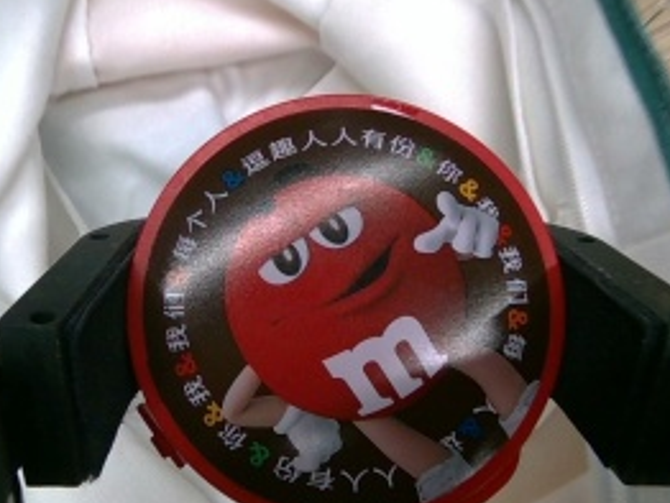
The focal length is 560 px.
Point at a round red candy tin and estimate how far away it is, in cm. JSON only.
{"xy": [346, 284], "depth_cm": 7.9}
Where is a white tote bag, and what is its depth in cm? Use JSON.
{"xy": [42, 72], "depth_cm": 19.0}
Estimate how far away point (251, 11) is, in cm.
21.4
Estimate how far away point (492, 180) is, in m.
0.08
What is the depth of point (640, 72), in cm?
14.7
